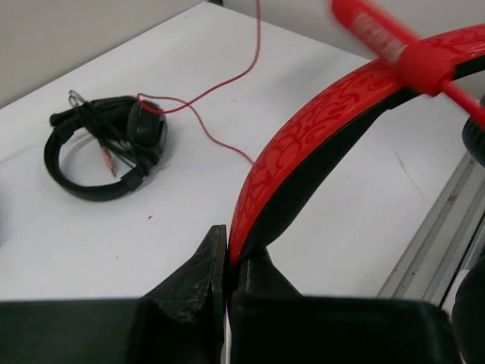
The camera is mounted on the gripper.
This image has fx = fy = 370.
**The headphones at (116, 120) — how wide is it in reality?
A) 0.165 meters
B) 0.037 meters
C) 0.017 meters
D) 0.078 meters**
A

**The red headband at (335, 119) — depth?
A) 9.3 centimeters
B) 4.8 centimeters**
A

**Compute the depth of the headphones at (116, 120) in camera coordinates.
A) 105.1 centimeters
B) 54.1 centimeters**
B

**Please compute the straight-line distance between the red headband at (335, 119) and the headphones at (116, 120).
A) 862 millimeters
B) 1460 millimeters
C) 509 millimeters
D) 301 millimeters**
C

